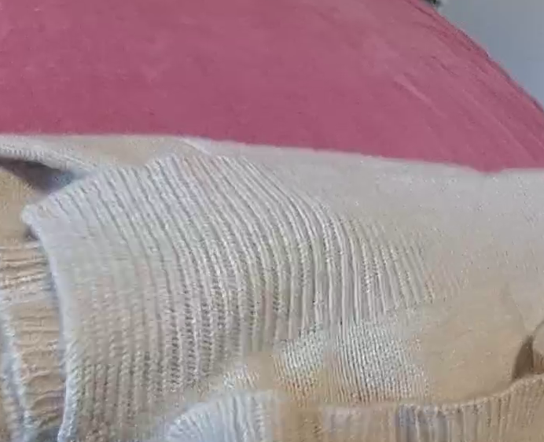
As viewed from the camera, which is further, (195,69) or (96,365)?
(195,69)

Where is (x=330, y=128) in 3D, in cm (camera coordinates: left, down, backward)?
(-3.7, -5.8, -29.8)

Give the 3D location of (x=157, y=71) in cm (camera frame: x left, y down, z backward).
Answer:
(6.3, -8.9, -26.8)

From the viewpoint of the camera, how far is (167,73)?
271mm

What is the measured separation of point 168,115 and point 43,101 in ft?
0.20

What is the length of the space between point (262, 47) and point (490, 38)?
6.092 ft

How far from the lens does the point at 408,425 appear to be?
125mm

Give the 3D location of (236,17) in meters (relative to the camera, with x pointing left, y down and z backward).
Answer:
(0.026, -0.176, -0.389)

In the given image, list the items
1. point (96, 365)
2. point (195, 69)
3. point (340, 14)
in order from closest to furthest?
1. point (96, 365)
2. point (195, 69)
3. point (340, 14)

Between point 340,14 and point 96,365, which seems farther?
point 340,14

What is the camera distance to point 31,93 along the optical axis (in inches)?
8.35

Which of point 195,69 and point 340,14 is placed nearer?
point 195,69

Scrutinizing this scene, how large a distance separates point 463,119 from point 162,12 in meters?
0.29

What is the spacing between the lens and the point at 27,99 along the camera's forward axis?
20.8 centimetres

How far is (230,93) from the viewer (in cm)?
28.0

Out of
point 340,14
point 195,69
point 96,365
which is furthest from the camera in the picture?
point 340,14

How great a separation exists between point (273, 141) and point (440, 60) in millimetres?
464

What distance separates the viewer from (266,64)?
33.2 centimetres

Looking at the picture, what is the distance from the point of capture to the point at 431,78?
0.51m

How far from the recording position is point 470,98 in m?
0.54

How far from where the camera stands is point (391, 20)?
26.32 inches

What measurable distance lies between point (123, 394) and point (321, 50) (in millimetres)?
363

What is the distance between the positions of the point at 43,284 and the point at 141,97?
147mm
